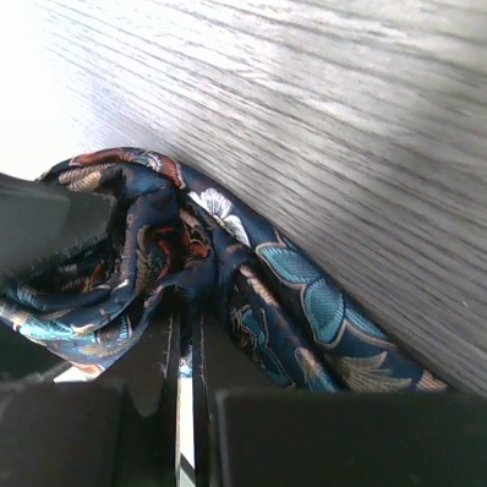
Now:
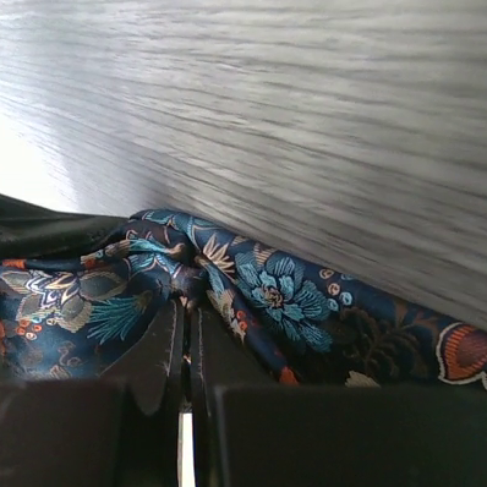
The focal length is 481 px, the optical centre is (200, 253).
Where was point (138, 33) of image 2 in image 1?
out of view
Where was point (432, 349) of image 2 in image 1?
moved
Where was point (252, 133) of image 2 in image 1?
[391, 45]
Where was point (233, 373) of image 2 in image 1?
on the gripper
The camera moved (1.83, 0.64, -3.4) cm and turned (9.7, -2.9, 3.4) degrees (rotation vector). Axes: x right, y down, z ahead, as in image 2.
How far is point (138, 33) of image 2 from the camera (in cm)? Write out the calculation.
Same point in image 1: out of view, so can't triangulate
Depth ≈ 12.5 cm
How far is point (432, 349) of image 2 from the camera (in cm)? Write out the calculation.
Same point in image 1: it moved, so can't triangulate
Depth ≈ 8.6 cm
